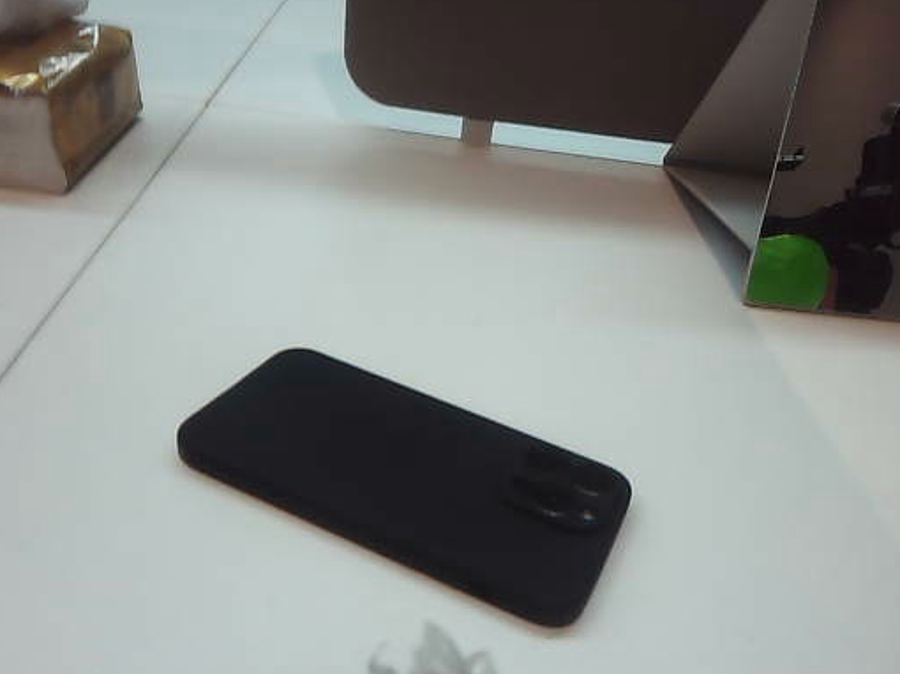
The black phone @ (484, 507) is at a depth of 28.7 cm.
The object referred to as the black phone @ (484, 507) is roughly 16.1 cm long.
